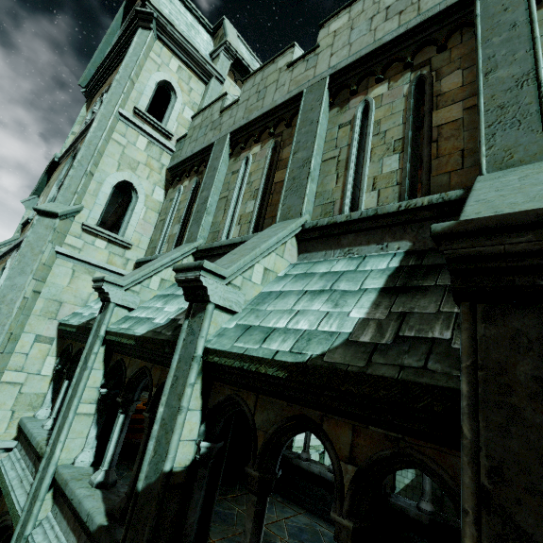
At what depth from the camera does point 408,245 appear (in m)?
4.00

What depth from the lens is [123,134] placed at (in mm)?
9766

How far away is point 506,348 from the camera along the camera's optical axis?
1.75 meters

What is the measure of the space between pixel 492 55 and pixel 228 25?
14343mm

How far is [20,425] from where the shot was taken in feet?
23.6

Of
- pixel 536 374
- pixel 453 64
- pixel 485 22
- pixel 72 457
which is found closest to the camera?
pixel 536 374

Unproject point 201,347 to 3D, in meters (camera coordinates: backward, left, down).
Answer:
(-3.64, 0.84, 0.90)

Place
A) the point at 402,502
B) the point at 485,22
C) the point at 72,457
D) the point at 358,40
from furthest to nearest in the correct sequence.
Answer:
1. the point at 402,502
2. the point at 358,40
3. the point at 72,457
4. the point at 485,22

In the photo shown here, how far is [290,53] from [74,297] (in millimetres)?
8819

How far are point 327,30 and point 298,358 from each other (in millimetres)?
7762

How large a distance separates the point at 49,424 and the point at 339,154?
8490mm

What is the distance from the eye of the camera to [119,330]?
5.42 meters

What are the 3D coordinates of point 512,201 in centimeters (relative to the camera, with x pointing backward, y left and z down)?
(-247, -199, -58)

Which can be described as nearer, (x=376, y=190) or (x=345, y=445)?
(x=345, y=445)

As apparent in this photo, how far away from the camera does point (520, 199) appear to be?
2444 mm

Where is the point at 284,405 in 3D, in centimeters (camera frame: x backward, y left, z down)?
(-301, -13, 133)

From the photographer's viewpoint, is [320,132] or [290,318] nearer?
[290,318]

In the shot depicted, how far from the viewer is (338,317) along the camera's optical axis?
3070 mm

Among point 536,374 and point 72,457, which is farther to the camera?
point 72,457

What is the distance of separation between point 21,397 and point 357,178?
9.29 meters

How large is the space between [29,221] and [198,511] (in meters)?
13.5

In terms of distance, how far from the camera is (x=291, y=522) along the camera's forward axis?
22.9 ft

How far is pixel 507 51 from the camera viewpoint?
381cm
